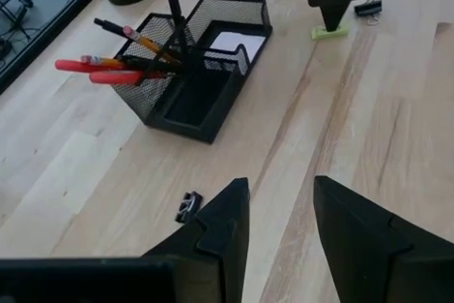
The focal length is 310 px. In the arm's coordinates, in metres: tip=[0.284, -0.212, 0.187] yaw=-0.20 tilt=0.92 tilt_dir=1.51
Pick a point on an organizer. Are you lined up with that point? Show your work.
Organizer: at (182, 105)
Spot straight below the gripper: (303, 271)
Gap right in the picture ≈ -0.137 m
Gap up in the picture ≈ 0.202 m
Picture right, in the arm's axes = (cos(yaw), sin(yaw)) = (cos(-0.20), sin(-0.20)) = (0.980, -0.199)
Picture up, in the arm's axes = (-sin(yaw), cos(yaw)) = (0.199, 0.980)
Move = gap right × picture right + gap up × picture up = -0.137 × (0.980, -0.199) + 0.202 × (0.199, 0.980) = (-0.094, 0.225) m
New position = tip + move = (0.284, -0.212) + (-0.094, 0.225) = (0.190, 0.013) m
Distance to move = √((-0.094)² + 0.225²) = 0.244 m
Lined up (within 0.02 m)? 0.244 ≥ 0.02, so no
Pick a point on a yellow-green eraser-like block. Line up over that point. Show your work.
Yellow-green eraser-like block: at (321, 35)
Spot straight below the gripper: (303, 271)
Gap right in the picture ≈ 0.051 m
Gap up in the picture ≈ 0.302 m
Picture right, in the arm's axes = (cos(yaw), sin(yaw)) = (cos(-0.20), sin(-0.20)) = (0.980, -0.199)
Picture up, in the arm's axes = (-sin(yaw), cos(yaw)) = (0.199, 0.980)
Move = gap right × picture right + gap up × picture up = 0.051 × (0.980, -0.199) + 0.302 × (0.199, 0.980) = (0.110, 0.286) m
New position = tip + move = (0.284, -0.212) + (0.110, 0.286) = (0.394, 0.074) m
Distance to move = √(0.110² + 0.286²) = 0.306 m
Lined up already (within 0.02 m)? 0.306 ≥ 0.02, so no
